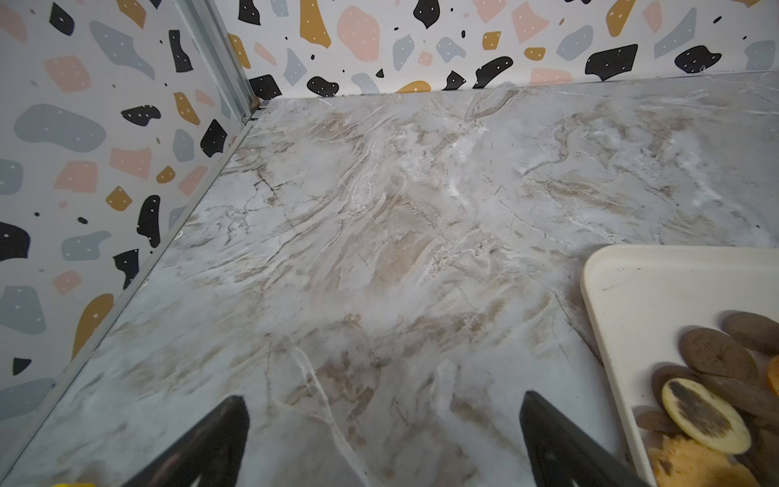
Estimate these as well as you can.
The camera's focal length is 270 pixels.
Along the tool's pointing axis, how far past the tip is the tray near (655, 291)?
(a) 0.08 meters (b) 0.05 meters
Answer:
a
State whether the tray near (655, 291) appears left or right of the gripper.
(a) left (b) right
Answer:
b
